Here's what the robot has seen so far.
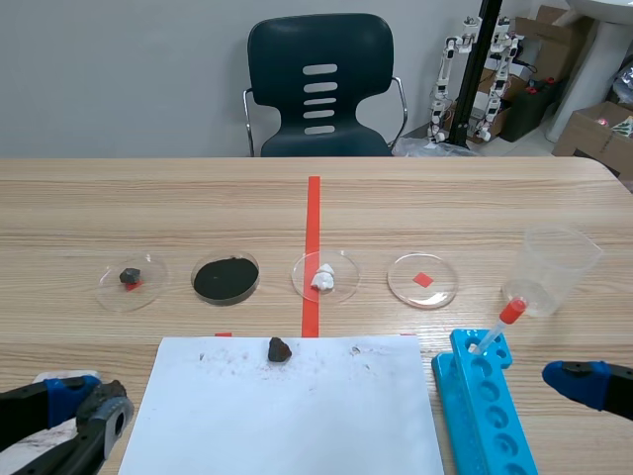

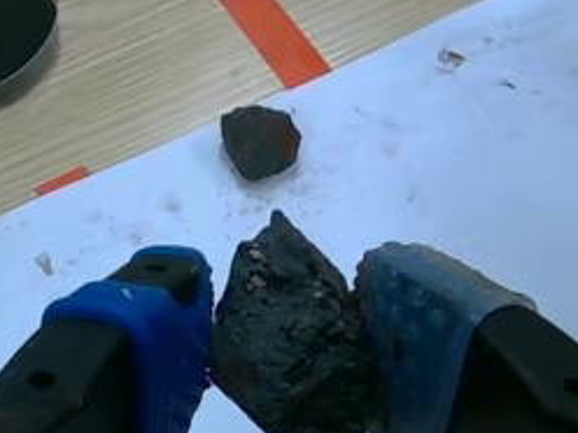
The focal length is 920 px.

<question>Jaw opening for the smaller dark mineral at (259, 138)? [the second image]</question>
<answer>The smaller dark mineral at (259, 138) is approximately 26 mm in width.</answer>
